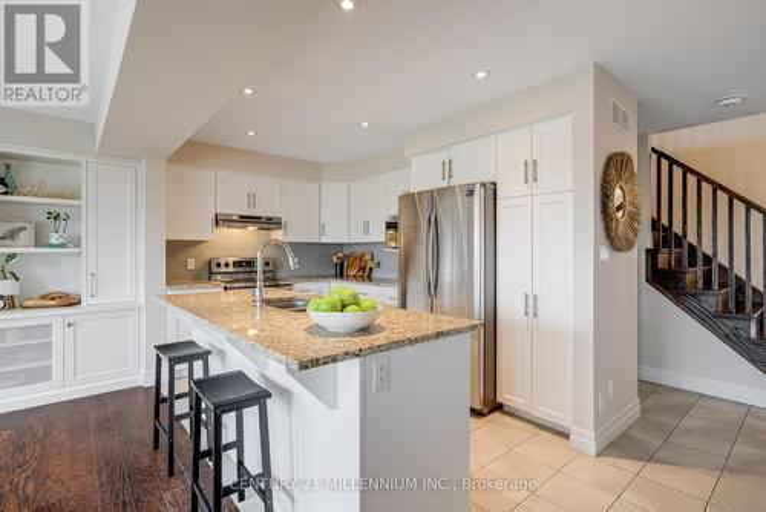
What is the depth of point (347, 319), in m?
1.515
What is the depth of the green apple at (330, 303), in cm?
154.5
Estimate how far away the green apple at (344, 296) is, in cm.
160.7
